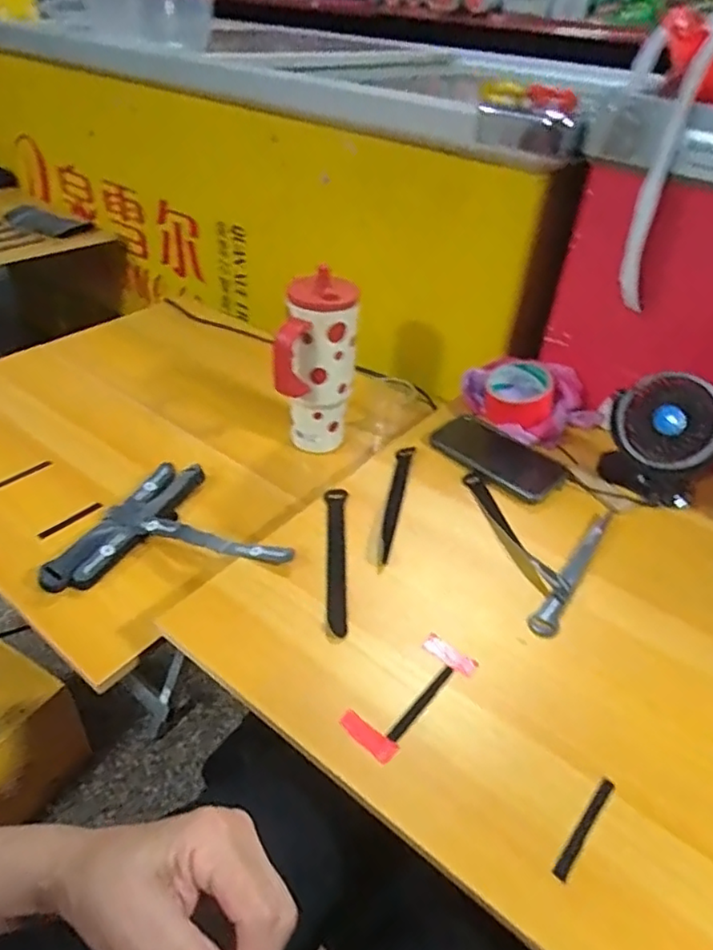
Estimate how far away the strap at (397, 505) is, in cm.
67.4
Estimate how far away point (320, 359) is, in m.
0.693
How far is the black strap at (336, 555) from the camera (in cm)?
60.1
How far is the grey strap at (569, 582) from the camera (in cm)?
60.7
